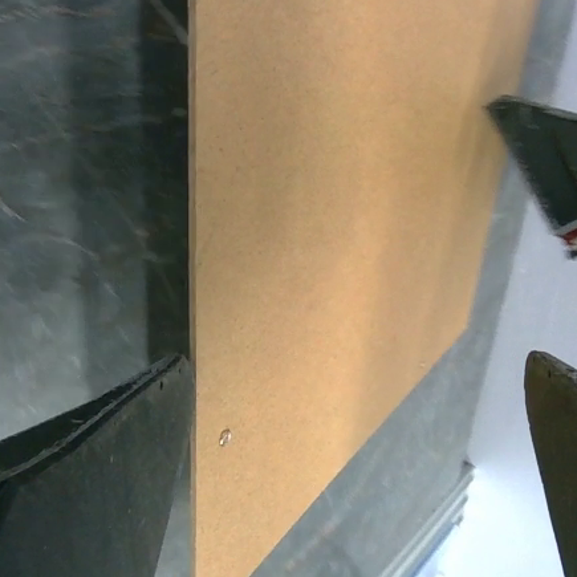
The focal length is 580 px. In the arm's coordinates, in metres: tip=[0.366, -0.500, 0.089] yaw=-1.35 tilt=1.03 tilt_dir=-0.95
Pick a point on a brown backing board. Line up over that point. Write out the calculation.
Brown backing board: at (350, 66)
Where the gripper would land: (207, 305)
Error right in the image ≈ 0.083 m
Error up in the image ≈ 0.056 m
Image right, in the arm's axes = (cos(yaw), sin(yaw)) = (cos(-1.35), sin(-1.35)) = (0.219, -0.976)
Image up, in the arm's axes = (-sin(yaw), cos(yaw)) = (0.976, 0.219)
Move = error right × image right + error up × image up = 0.083 × (0.219, -0.976) + 0.056 × (0.976, 0.219) = (0.073, -0.069) m
Goal = tip + move = (0.366, -0.500) + (0.073, -0.069) = (0.439, -0.569) m
Distance to move = √(0.073² + (-0.069)²) = 0.100 m
Lined up to begin with (within 0.02 m)? 0.100 ≥ 0.02, so no
